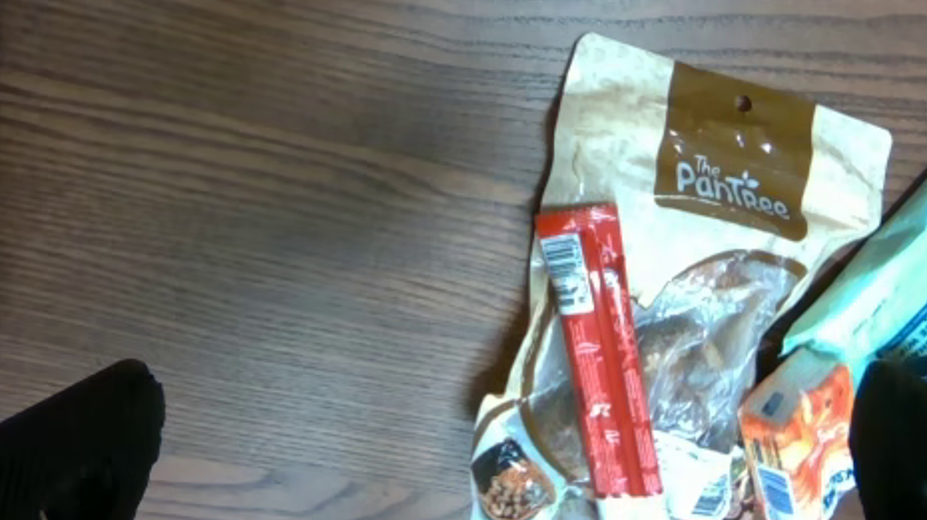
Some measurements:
remaining stroke from the fingertips to the orange carton at (798,409):
12.6 cm.
gripper advance to level with the red stick pack at (581,236):
15.1 cm.
Image vertical correction to aim the fingers at the orange carton at (798,409):
Down.
the red stick pack at (581,236) left-right relation to gripper:
Right.
